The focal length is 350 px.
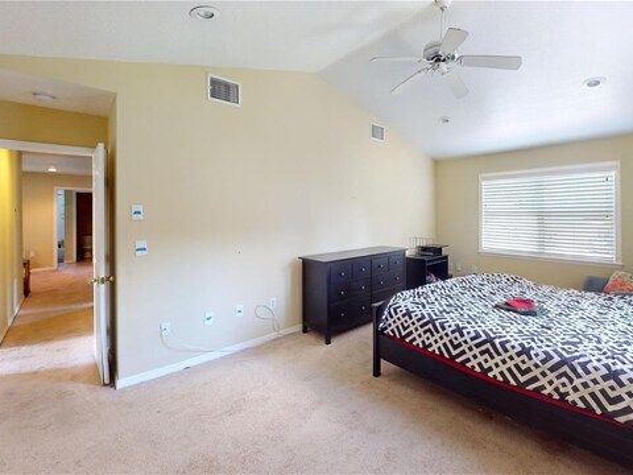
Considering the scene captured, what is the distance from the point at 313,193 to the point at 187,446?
2.91 meters

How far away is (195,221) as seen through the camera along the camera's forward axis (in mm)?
3453

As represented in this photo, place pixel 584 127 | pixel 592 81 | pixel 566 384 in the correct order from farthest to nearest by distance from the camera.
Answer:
1. pixel 584 127
2. pixel 592 81
3. pixel 566 384

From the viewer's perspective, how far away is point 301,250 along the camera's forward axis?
4266mm

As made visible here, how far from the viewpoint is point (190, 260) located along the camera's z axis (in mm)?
3434

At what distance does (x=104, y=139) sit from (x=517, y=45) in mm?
4076

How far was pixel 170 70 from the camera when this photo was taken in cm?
327

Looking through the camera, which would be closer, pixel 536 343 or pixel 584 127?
pixel 536 343

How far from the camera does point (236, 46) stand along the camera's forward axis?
3.09 metres

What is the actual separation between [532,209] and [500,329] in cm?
357

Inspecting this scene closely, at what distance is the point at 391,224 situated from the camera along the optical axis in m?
5.38

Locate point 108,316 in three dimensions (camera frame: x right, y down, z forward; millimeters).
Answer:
(-1886, 721, 3369)

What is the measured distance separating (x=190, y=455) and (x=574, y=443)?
7.28ft

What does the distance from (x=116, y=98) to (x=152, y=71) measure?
39cm

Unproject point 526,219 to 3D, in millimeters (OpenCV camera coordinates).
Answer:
(3286, -278, 5092)

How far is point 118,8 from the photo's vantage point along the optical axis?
2292 millimetres

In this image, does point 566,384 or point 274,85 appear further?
point 274,85

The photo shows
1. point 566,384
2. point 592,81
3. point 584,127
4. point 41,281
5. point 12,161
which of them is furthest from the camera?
point 41,281

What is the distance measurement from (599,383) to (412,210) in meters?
4.25

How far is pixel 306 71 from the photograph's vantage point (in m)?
4.17

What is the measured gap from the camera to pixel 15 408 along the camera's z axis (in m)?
2.82

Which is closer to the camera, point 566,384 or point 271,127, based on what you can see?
point 566,384

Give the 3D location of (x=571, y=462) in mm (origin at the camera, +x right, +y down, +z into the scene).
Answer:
(1466, 1290, 1851)
